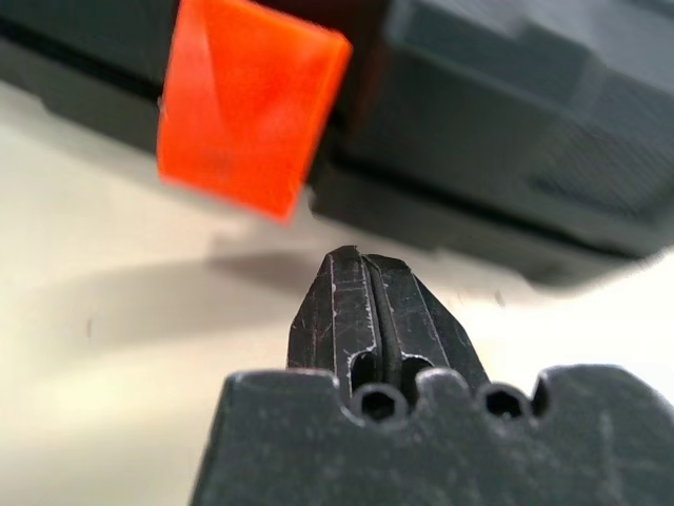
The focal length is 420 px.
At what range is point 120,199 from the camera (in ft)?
0.358

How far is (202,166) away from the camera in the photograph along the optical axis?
77 mm

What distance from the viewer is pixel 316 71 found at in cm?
6.7

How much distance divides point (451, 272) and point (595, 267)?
38 mm

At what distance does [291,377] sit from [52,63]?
0.085 meters

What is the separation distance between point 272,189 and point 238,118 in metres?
0.015

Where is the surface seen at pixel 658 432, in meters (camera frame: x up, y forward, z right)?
(-0.020, 0.044, 0.035)

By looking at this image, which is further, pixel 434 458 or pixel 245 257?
pixel 245 257

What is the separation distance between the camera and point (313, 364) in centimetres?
6.1

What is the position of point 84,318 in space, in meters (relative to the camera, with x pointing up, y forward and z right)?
(-0.016, 0.098, -0.059)

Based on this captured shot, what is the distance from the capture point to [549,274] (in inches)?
4.76

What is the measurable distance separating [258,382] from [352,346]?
0.055ft

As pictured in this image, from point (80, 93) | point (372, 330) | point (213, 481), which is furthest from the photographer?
point (80, 93)

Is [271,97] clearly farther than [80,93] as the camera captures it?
No

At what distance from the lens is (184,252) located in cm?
10.8

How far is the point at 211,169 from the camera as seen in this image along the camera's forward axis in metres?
0.078

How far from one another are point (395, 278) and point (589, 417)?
39 mm

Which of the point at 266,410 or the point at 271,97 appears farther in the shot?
the point at 271,97

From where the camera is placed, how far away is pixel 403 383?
6.1 cm

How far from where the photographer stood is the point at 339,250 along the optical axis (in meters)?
0.091

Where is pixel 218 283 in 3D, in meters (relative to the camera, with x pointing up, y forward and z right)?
(-0.008, 0.107, -0.029)

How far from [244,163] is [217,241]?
0.132 feet

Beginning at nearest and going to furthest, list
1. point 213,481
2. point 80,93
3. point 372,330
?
point 213,481
point 372,330
point 80,93
